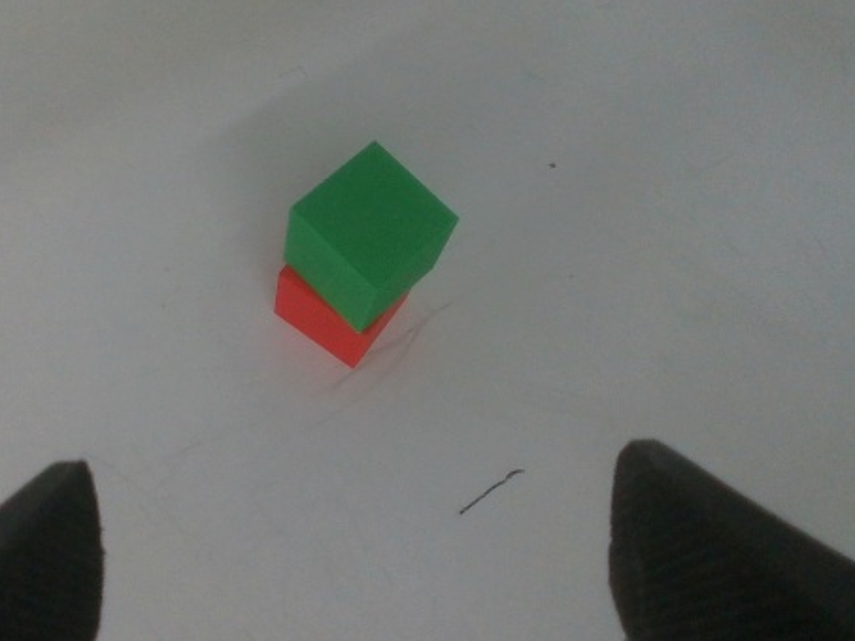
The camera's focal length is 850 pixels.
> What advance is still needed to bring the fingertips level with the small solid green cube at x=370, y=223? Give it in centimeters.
23.0 centimeters.
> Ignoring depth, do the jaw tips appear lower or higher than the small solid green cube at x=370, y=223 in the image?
Lower.
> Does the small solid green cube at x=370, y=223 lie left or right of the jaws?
Right.
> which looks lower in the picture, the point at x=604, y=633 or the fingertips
The point at x=604, y=633.
